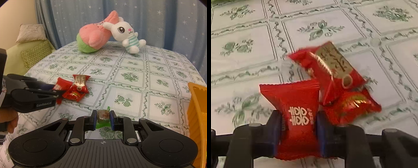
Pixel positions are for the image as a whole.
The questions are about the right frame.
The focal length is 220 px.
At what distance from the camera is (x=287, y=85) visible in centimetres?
15.8

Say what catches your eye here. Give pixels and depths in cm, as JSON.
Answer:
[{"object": "red candy packet", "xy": [297, 105], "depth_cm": 14.4}, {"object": "gold label", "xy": [335, 67], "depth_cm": 18.9}]

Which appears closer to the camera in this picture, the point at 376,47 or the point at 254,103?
the point at 254,103

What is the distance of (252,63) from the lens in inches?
9.19

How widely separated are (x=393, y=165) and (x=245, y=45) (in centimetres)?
22.2

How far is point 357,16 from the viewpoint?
0.925 feet

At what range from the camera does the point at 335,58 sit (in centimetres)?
19.5

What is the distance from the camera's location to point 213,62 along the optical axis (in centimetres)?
23.6

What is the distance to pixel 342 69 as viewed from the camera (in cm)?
19.0

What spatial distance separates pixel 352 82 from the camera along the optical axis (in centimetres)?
19.0

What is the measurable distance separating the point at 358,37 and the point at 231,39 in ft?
0.519

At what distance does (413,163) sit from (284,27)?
239 mm

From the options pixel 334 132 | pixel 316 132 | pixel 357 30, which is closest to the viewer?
pixel 334 132

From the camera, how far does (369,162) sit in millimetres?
74

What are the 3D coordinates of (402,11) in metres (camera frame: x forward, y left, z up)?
(0.287, -0.128, 0.101)

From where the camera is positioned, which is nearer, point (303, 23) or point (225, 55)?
point (225, 55)

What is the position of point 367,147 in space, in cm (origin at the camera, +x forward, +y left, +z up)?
(8.5, -2.1, -2.5)

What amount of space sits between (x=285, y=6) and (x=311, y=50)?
144 mm
